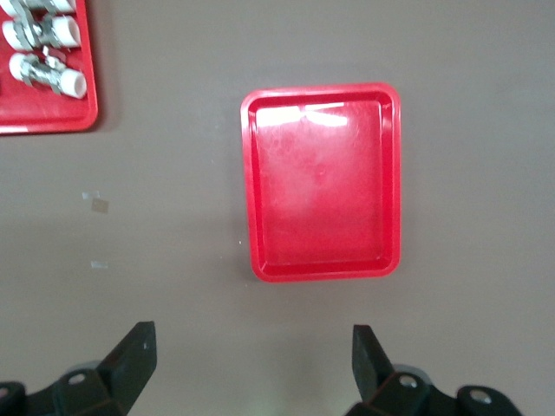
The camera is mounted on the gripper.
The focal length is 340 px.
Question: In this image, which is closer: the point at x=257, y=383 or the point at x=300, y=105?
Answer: point at x=300, y=105

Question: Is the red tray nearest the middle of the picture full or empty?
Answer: Empty

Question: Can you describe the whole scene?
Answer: Two shallow red containers sit on a smooth grey surface, one near the middle and another cut off at the upper left corner. The one in the corner holds metal fittings with white ends. Two black gripper fingers reach in from the bottom edge.

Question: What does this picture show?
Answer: It shows a robot gripper's view down onto a grey surface with red trays on it.

